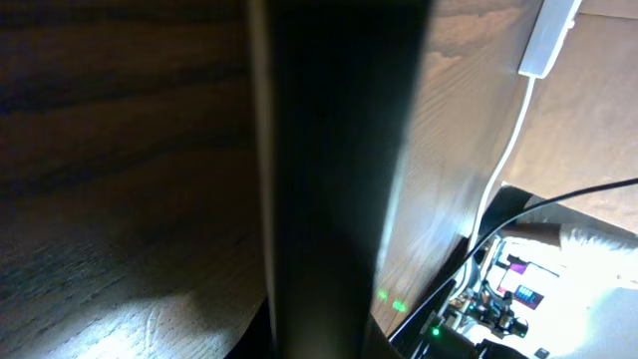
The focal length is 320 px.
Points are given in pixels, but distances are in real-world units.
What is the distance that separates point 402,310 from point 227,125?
376 mm

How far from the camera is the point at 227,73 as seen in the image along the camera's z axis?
0.229ft

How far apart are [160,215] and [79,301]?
22 mm

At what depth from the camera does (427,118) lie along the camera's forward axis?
0.182 metres

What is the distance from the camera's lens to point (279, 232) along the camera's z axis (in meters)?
0.106

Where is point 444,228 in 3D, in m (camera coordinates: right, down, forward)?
(0.146, 0.058, 0.385)

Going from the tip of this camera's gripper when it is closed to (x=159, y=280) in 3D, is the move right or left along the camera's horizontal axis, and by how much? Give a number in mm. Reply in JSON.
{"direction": "left", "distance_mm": 38}

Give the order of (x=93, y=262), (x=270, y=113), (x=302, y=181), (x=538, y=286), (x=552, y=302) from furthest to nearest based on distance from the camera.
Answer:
(x=552, y=302) → (x=538, y=286) → (x=302, y=181) → (x=270, y=113) → (x=93, y=262)

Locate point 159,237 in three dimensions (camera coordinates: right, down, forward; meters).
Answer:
(-0.037, 0.013, 0.073)

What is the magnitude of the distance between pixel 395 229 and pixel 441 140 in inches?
2.72

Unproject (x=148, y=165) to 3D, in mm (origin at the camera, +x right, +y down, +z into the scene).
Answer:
(-35, -3, 64)

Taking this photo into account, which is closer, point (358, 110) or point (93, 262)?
point (93, 262)

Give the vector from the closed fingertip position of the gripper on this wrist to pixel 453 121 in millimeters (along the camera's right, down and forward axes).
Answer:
(94, -75, 133)

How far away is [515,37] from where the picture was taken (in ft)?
0.900

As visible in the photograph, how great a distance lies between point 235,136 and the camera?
7.9cm

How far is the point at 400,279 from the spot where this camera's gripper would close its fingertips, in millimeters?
230

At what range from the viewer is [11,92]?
4.4 centimetres

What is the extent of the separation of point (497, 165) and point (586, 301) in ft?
12.913

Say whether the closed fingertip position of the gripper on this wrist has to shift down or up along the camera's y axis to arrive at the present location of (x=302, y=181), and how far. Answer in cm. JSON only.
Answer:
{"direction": "up", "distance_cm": 3.3}

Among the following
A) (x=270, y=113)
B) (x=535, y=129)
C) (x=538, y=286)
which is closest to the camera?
(x=270, y=113)

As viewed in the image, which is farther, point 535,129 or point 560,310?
point 560,310

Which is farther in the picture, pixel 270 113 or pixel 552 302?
pixel 552 302

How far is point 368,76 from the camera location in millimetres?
114

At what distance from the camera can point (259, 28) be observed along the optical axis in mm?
71

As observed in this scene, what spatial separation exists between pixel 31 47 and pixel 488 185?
552 millimetres

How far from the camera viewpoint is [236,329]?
0.114 meters
